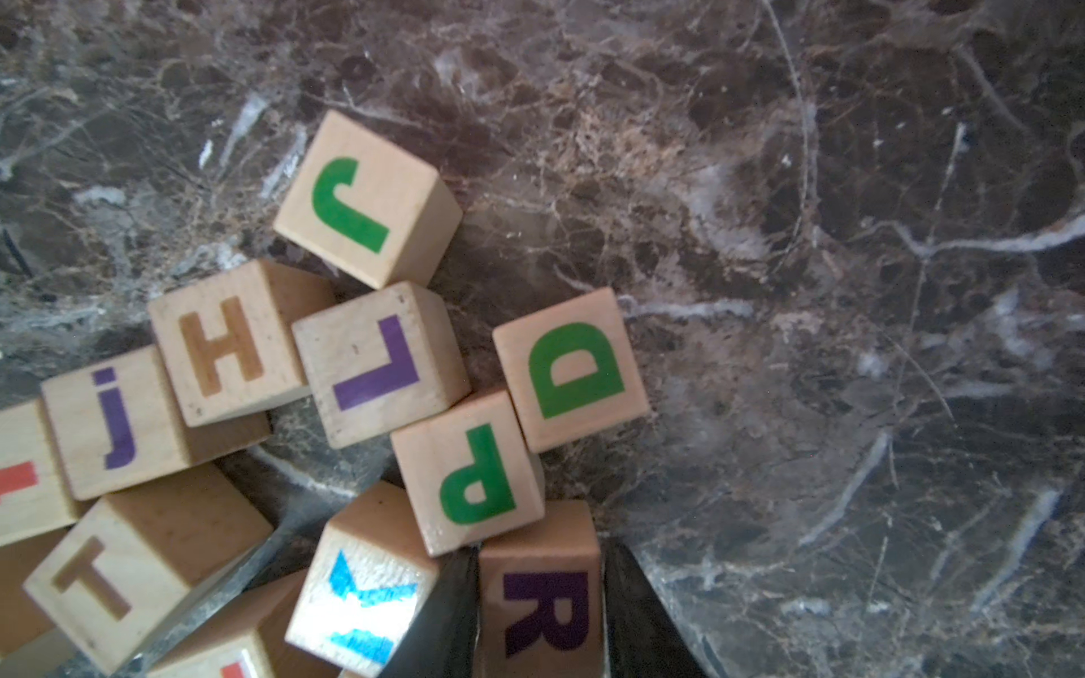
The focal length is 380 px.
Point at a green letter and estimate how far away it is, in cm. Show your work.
Position in the image: (484, 472)
Edges: (441, 486), (502, 467)
Size in pixels = √((502 - 441)² + (486 - 467)²) = 64 px
Physical size ≈ 1.5 cm
Depth = focal length · physical size / size in pixels = 380 · 1.5 / 64 = 8.9 cm
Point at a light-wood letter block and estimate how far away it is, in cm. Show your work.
Position in the image: (370, 210)
Edges: (338, 267), (404, 150)
Size in pixels = √((404 - 338)² + (267 - 150)²) = 134 px
Physical size ≈ 3.0 cm
Depth = focal length · physical size / size in pixels = 380 · 3.0 / 134 = 8.5 cm
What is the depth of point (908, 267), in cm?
11.7
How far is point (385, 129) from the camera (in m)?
0.12
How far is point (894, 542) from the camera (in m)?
0.12
